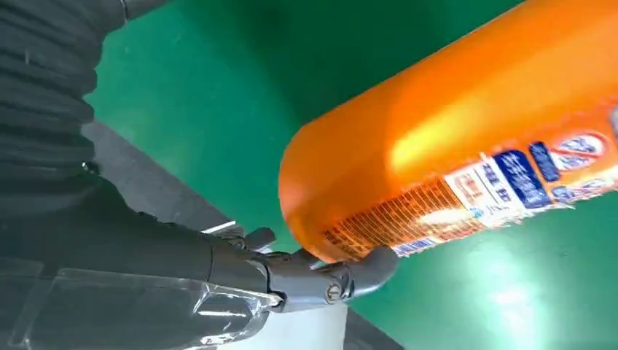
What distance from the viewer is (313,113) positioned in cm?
19.8

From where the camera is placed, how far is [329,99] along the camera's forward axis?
0.617 ft

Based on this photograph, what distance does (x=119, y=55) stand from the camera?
0.639 feet

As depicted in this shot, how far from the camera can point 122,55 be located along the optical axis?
0.194 m

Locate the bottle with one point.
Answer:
[452,146]
